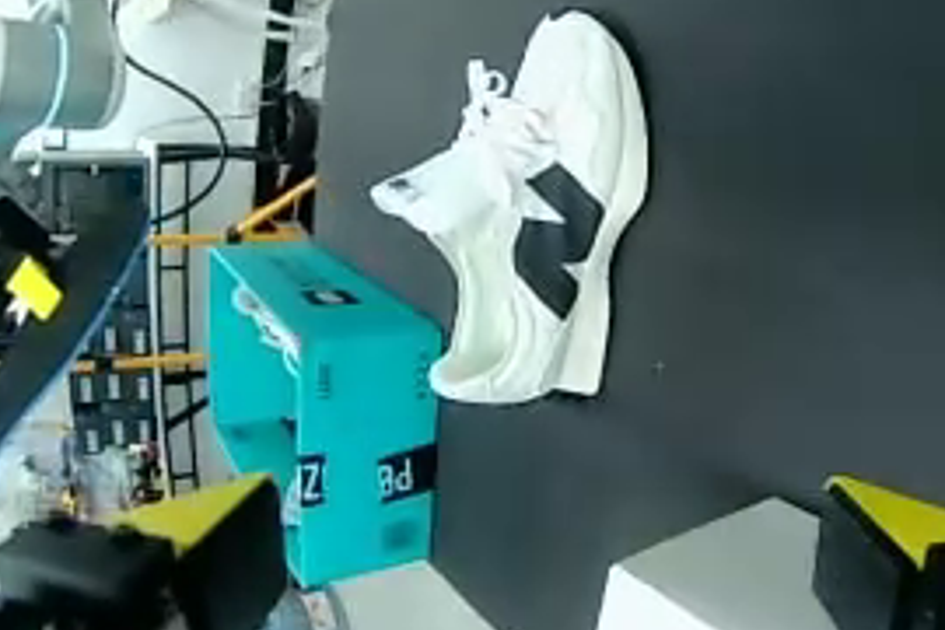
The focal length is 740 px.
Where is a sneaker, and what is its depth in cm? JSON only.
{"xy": [530, 204], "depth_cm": 49.4}
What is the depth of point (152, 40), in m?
2.941
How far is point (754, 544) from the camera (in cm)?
36.4
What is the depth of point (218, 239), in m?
2.741
